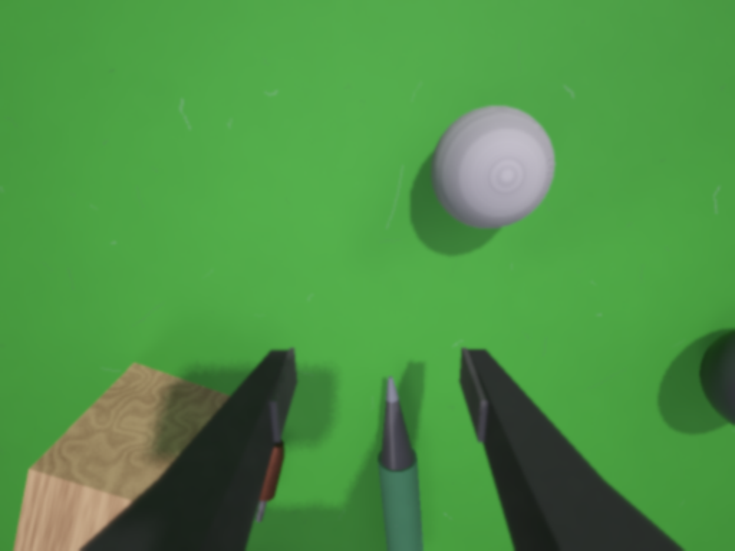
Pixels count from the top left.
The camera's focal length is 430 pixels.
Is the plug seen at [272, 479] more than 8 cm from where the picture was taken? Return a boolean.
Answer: true
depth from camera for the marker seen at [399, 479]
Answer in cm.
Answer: 19.3 cm
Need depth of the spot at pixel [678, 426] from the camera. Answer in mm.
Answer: 204 mm
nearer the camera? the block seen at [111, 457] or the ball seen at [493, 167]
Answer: the ball
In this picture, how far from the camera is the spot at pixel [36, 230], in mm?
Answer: 176 mm
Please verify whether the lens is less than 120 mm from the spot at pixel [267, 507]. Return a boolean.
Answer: false
